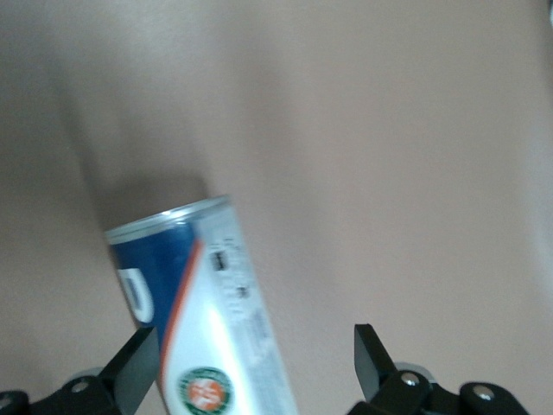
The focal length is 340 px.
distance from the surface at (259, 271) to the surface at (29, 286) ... 15 cm
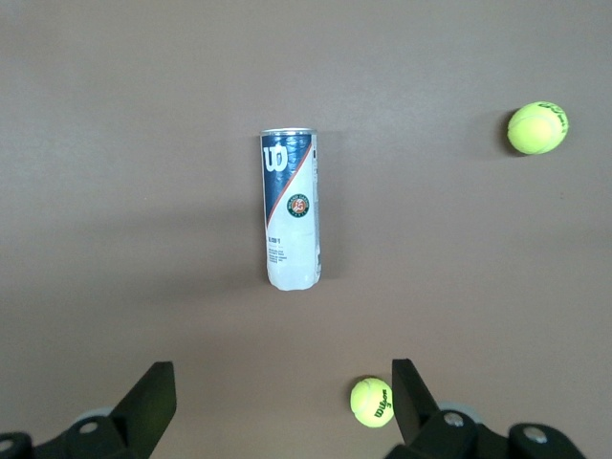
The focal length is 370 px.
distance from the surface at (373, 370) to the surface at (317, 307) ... 14 cm
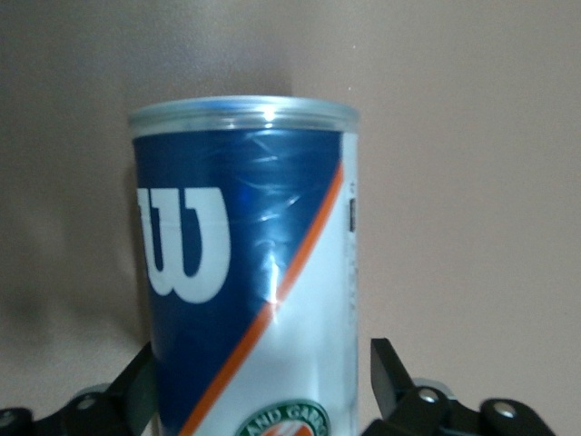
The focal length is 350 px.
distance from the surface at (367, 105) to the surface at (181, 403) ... 16 cm
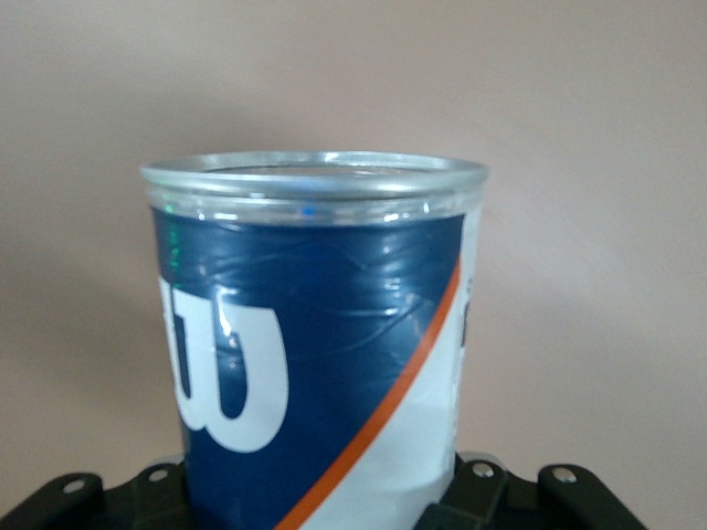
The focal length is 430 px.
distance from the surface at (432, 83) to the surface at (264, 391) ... 28 cm
